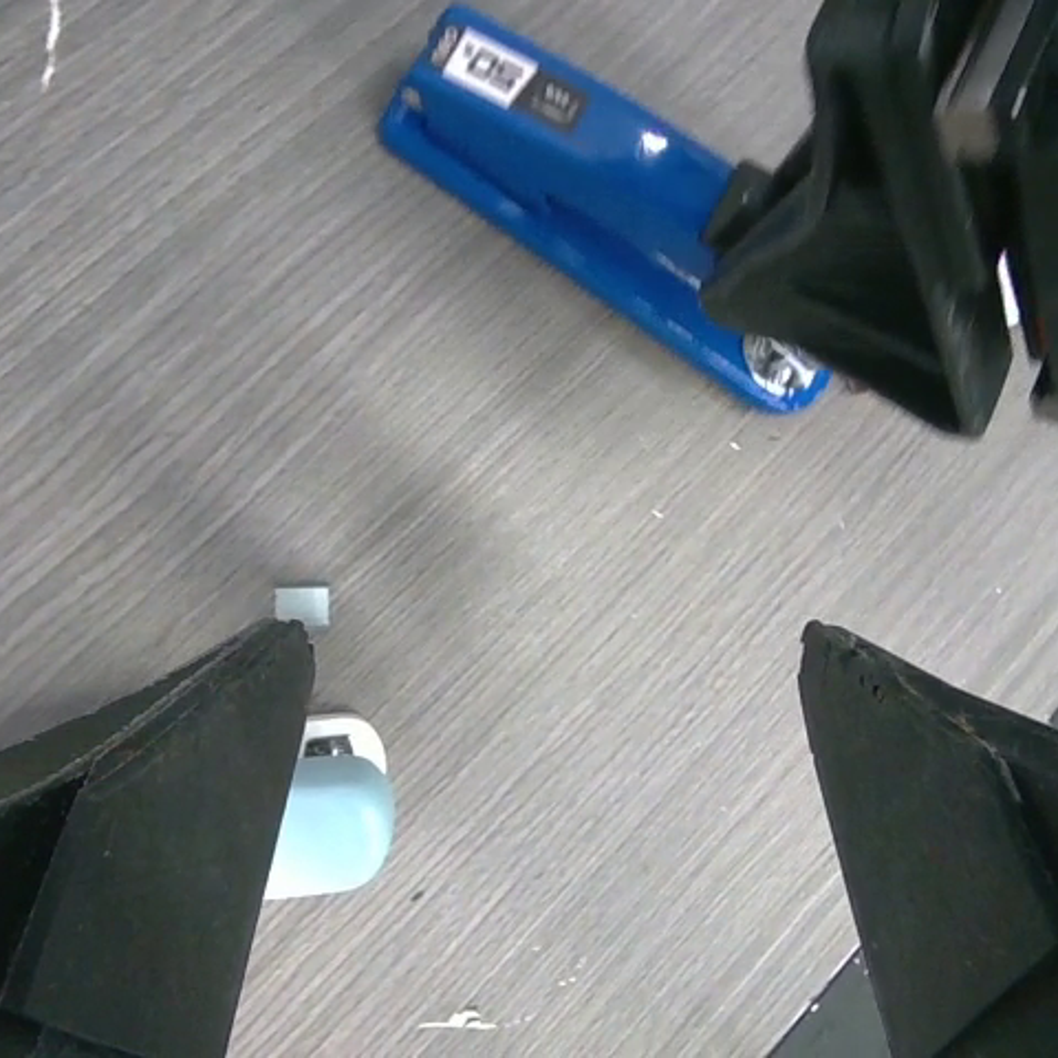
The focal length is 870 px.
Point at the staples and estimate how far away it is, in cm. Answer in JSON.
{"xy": [303, 602], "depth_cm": 23.8}
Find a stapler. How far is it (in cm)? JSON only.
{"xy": [589, 164], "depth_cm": 21.0}
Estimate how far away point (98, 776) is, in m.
0.082
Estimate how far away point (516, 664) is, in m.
0.261
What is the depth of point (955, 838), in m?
0.091
